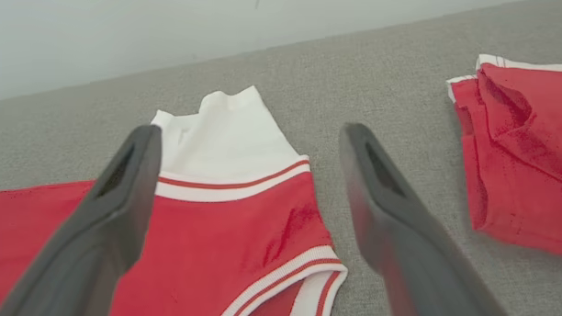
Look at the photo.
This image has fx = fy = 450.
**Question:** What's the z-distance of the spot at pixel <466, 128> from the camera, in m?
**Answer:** 0.288 m

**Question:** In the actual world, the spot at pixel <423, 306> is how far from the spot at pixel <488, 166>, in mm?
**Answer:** 198 mm

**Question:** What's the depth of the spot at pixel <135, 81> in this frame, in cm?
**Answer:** 48.5 cm

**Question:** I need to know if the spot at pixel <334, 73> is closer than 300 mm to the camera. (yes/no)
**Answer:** No

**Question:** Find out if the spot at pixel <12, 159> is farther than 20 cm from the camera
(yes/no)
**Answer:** Yes

